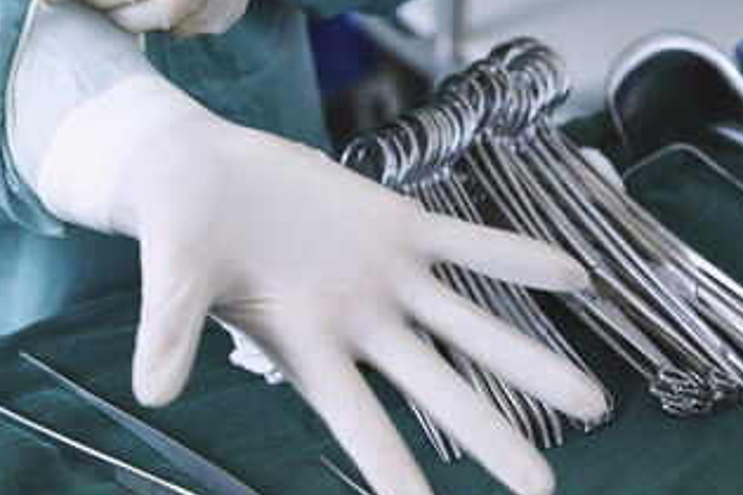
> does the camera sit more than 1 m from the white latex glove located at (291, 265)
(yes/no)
No.
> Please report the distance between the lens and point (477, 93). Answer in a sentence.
Point (477, 93) sits about 0.782 m away.
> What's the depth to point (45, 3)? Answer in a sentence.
I'd say 0.672 m.
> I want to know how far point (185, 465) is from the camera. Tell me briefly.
Around 0.662 m.
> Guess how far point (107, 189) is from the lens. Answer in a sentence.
I'd say 0.617 m.
